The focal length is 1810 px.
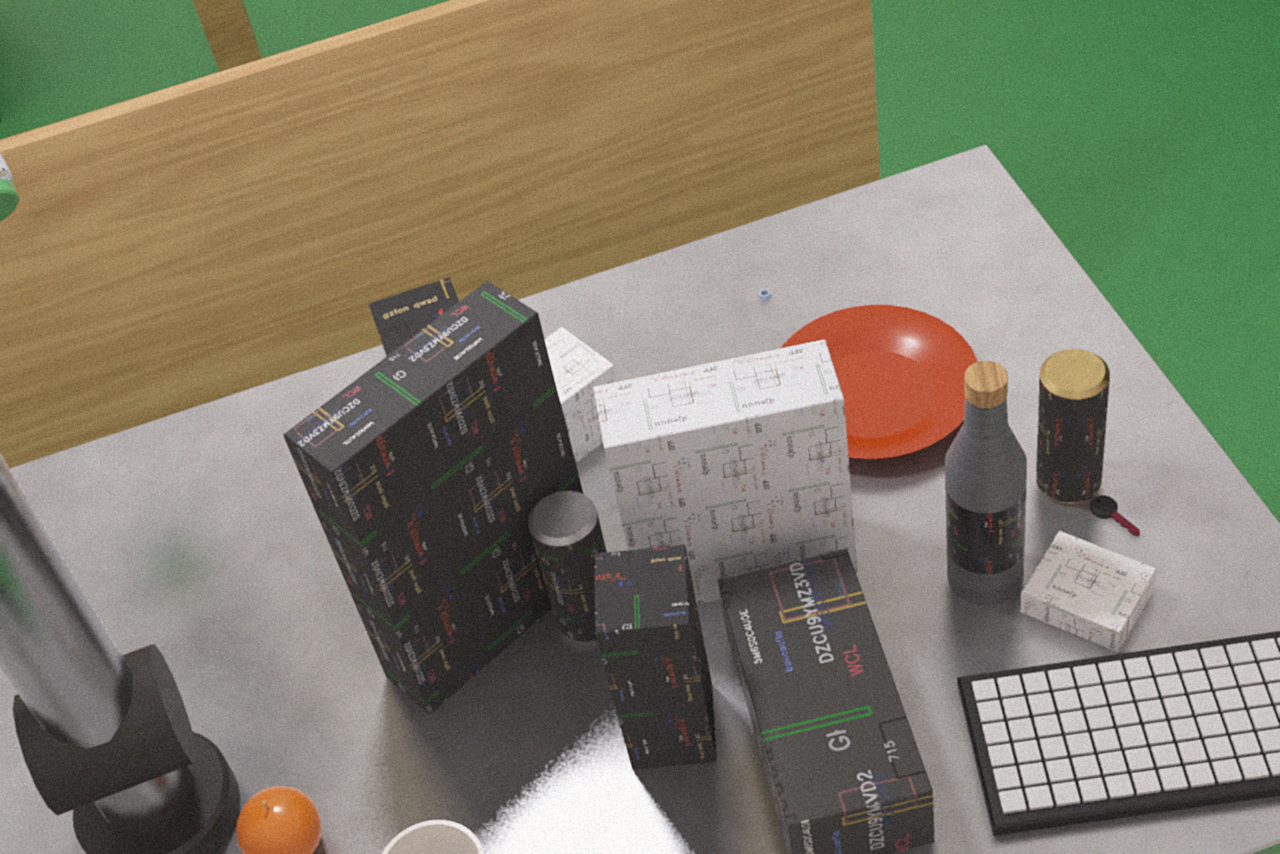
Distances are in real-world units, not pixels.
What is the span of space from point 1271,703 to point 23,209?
1.290 meters

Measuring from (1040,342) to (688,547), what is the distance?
40.8cm

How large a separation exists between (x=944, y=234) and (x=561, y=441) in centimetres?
51.8

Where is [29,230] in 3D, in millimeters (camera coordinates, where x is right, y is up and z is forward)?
(-633, 204, 1876)

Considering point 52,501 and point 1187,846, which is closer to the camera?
point 1187,846

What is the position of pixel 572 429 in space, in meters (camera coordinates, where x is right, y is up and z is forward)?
(-0.058, -0.002, 1.553)

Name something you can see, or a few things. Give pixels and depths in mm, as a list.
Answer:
- keyboard [1127, 733]: 1310 mm
- box [442, 490]: 1302 mm

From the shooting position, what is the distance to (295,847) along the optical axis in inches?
51.84

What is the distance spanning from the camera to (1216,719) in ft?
4.291

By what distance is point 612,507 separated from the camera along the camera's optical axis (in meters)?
1.542

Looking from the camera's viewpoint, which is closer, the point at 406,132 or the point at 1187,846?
the point at 1187,846

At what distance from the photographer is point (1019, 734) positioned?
52.04 inches

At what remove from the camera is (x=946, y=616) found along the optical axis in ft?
4.660

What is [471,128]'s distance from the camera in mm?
1966

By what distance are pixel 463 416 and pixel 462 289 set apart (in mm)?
858

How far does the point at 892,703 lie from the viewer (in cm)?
128.9

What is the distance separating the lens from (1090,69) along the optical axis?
331.8 centimetres

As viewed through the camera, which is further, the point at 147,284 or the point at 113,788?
the point at 147,284
